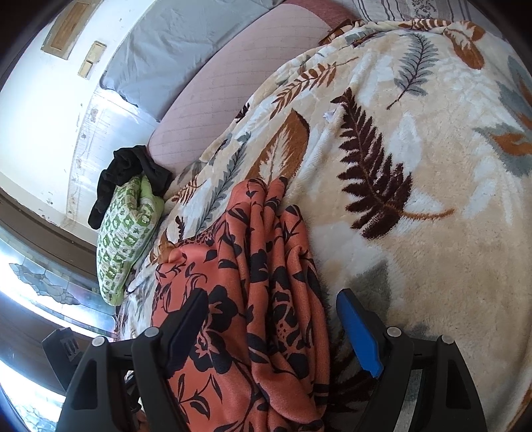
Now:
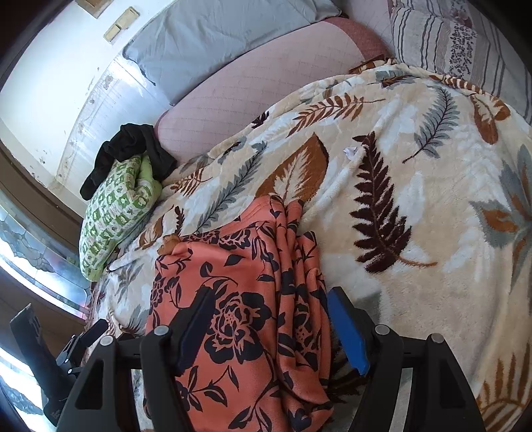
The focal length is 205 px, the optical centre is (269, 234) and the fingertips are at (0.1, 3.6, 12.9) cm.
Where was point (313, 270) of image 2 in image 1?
[296, 247]
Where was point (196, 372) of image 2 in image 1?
[183, 380]
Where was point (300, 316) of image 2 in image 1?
[279, 308]
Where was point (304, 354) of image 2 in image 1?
[288, 355]
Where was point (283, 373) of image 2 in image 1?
[257, 385]
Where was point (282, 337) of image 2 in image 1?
[250, 338]
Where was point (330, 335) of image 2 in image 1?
[326, 327]
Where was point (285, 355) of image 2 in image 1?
[257, 362]
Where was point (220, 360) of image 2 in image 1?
[203, 367]
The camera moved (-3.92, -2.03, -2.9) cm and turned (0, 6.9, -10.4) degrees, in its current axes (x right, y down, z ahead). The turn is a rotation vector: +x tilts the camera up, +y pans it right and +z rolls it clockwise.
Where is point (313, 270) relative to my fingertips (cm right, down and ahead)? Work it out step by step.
In image 1: (296, 247)
Lens distortion: small
Corrected for the turn = (296, 247) rotated by (0, -6.9, 10.4) degrees = (269, 249)
Shift in x = 269 - 313 = -44 px
Pixels from centre = 269 - 269 = 0 px
Depth = (focal length × move right - pixels from centre × move ahead) / shift = (205 × (-3.92) - 0 × (-2.9)) / (-44) = (-803.6 - 0) / (-44) = -803.6 / (-44) = 18.3 cm
Right of the camera = (x - centre x) × depth / focal length = (313 - 269) × 18.3 / 205 = 3.9 cm
Down from the camera = (y - centre y) × depth / focal length = (270 - 234) × 18.3 / 205 = 3.2 cm
From the fingertips = (right, down, depth) - fingertips = (3.9, 3.2, 18.3) - (0.1, 3.6, 12.9) = (3.8, -0.4, 5.4) cm
Between the fingers? no
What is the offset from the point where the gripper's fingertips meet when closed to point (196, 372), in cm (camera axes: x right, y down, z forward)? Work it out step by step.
In image 1: (183, 380)
Lens distortion: too large to triangulate
Estimated depth ≈ 14.2 cm
Right of the camera ≈ -6.5 cm
Down from the camera ≈ 12.2 cm
From the fingertips = (right, down, depth) - fingertips = (-6.5, 12.2, 14.2) - (0.1, 3.6, 12.9) = (-6.6, 8.6, 1.3) cm
Between the fingers? no
